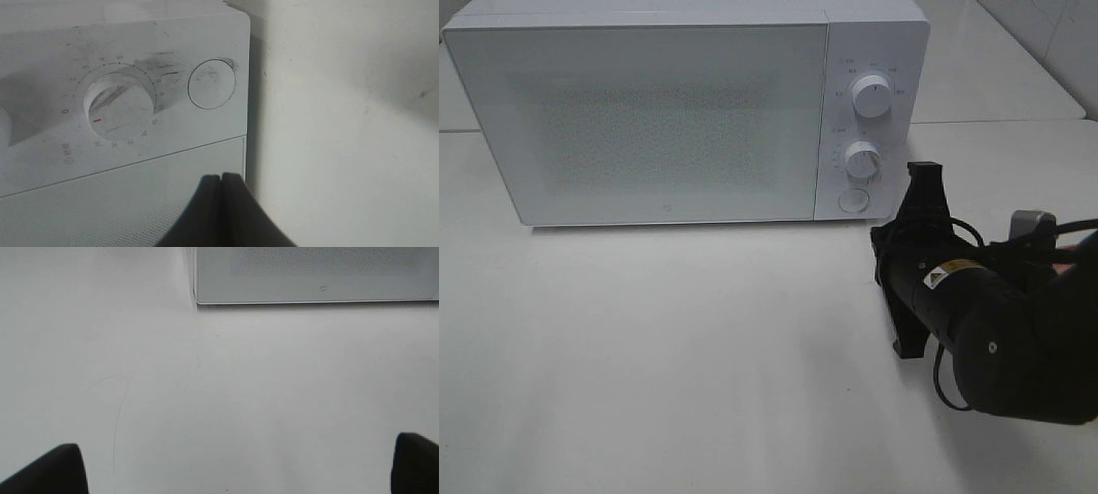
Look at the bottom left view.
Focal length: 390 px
- What advance is still needed to bring the fingertips level with the microwave at x=328, y=252, in cm?
= 41.3
- Figure out whether the microwave at x=328, y=252 lies left or right of the hand.
= right
- How much higher or lower than the tool line is the microwave at x=328, y=252, as seen by the wrist camera, in cm?
= up 4.4
